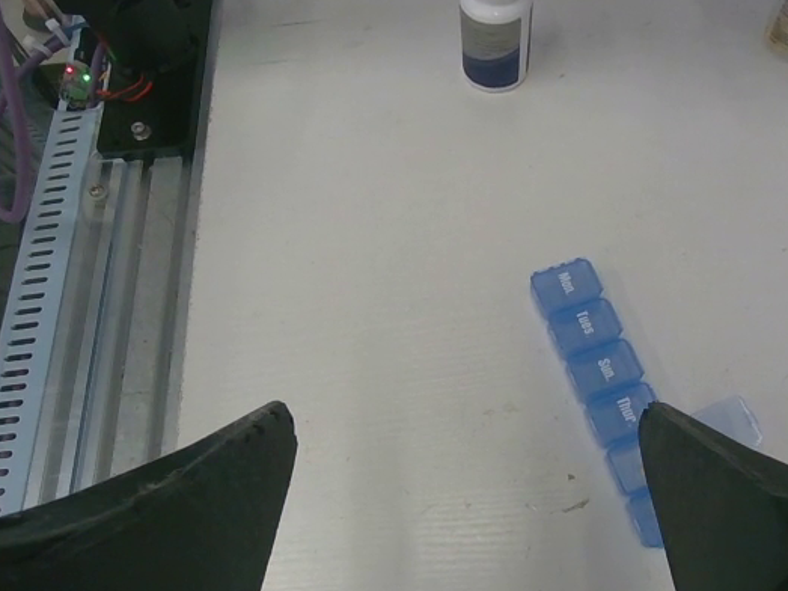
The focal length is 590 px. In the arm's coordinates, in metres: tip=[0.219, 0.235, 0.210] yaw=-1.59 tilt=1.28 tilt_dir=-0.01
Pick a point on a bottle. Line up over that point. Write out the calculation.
Bottle: at (496, 6)
Spot straight below the gripper: (481, 512)
Offset right in the image ~ 0.012 m
Offset up in the image ~ 0.314 m
Image right, in the arm's axes = (cos(yaw), sin(yaw)) = (cos(-1.59), sin(-1.59)) = (-0.019, -1.000)
Image up, in the arm's axes = (-sin(yaw), cos(yaw)) = (1.000, -0.019)
Move = offset right * image right + offset up * image up = 0.012 * (-0.019, -1.000) + 0.314 * (1.000, -0.019) = (0.314, -0.018) m
Target = tip + move = (0.219, 0.235) + (0.314, -0.018) = (0.533, 0.217) m
Distance to move = sqrt(0.314**2 + (-0.018)**2) = 0.315 m
Lined up before moving (within 0.02 m)? 0.315 >= 0.02, so no
